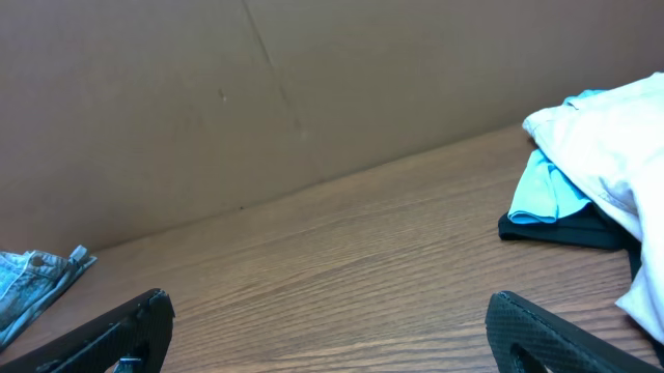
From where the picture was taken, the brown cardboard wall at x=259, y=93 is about 57 centimeters away.
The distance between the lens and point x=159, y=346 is 9 centimeters.
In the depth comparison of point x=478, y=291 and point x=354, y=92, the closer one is point x=478, y=291.
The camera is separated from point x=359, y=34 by 52 centimeters.
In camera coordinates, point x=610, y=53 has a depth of 52 centimeters.
